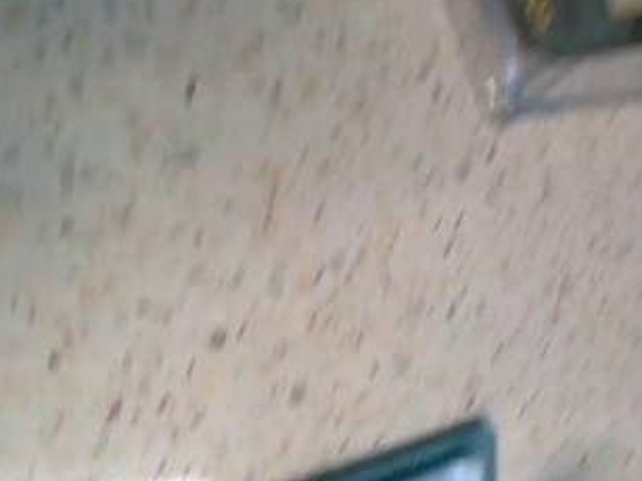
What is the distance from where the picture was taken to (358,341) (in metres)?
0.185

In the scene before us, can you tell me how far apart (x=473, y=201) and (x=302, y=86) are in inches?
2.23

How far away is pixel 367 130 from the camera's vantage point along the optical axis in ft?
0.577

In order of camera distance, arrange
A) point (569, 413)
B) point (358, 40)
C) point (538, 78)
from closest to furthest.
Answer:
point (358, 40)
point (538, 78)
point (569, 413)

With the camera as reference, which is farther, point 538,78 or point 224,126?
point 538,78

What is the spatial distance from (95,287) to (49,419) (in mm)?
24

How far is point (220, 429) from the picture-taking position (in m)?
0.169

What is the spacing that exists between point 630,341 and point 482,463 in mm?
75

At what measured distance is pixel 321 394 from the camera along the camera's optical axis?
0.181 m

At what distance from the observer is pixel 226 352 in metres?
0.166

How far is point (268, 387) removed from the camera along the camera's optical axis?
0.173 m

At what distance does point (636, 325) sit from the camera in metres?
0.248

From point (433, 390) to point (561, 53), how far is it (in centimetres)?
8.7

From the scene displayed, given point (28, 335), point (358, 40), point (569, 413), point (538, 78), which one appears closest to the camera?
point (28, 335)

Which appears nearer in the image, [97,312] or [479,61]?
[97,312]

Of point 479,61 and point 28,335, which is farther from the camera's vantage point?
point 479,61

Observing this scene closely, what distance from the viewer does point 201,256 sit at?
0.159 m

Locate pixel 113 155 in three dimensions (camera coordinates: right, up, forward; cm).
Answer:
(-3.5, 1.5, 14.7)

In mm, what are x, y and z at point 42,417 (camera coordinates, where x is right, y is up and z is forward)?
(-48, -31, 148)

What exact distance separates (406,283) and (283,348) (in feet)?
0.113

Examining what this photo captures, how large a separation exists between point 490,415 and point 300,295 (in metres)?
0.073

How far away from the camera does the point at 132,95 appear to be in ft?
0.482

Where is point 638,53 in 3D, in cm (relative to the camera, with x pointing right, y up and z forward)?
(7.1, 4.2, 17.5)
